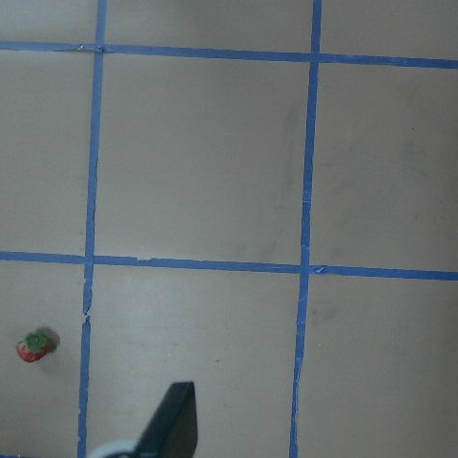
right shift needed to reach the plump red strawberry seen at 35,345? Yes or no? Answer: No
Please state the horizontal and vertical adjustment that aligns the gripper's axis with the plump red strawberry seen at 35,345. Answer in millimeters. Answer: 297 to the left and 101 down
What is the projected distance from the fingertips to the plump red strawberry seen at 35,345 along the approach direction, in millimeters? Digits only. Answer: 308
